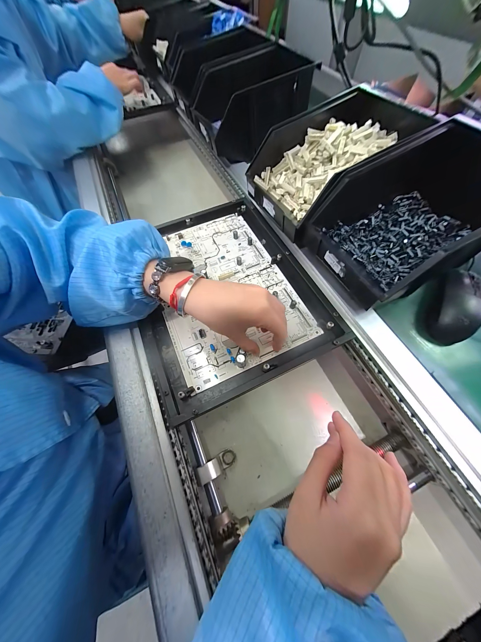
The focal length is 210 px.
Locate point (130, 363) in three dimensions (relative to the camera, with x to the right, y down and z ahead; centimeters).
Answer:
(-14.3, 5.5, 27.3)

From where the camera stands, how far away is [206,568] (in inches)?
7.71

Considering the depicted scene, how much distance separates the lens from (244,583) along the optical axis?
0.460 ft

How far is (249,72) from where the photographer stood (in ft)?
1.505

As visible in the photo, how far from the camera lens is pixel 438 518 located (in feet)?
0.930

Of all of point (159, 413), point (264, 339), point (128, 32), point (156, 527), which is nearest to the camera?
point (156, 527)

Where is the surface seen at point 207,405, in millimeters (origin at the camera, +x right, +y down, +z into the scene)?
(-40, 100, 247)

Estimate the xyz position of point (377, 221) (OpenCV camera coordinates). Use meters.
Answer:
(0.223, -0.161, 0.340)

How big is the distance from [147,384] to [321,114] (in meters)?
0.482

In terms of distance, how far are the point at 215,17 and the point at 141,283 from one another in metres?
0.883

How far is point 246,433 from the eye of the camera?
1.090ft

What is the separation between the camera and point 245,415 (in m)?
0.343

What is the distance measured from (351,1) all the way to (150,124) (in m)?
0.961

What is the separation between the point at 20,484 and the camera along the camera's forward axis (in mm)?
170

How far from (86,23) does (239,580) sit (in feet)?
4.088

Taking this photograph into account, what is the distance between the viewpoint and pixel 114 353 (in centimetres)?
27.8

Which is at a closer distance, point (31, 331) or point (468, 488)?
point (468, 488)

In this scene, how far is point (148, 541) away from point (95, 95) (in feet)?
2.724

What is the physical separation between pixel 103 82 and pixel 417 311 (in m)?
0.799

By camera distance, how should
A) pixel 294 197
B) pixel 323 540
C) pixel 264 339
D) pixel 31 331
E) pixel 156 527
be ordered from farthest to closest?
pixel 31 331 > pixel 294 197 > pixel 264 339 > pixel 156 527 > pixel 323 540

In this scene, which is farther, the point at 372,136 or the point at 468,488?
the point at 372,136

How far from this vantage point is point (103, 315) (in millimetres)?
256
